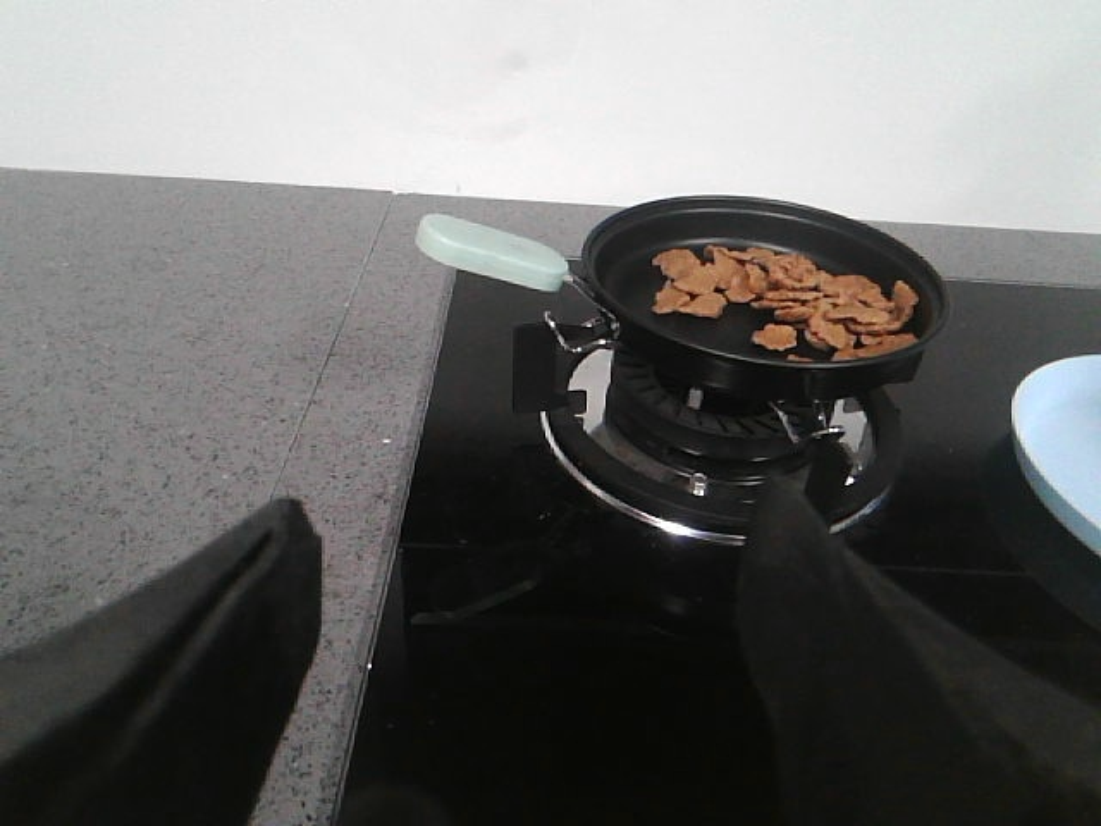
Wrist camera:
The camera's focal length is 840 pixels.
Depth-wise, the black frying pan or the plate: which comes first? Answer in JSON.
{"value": "black frying pan"}
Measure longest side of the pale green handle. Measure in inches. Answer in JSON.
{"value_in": 2.5}
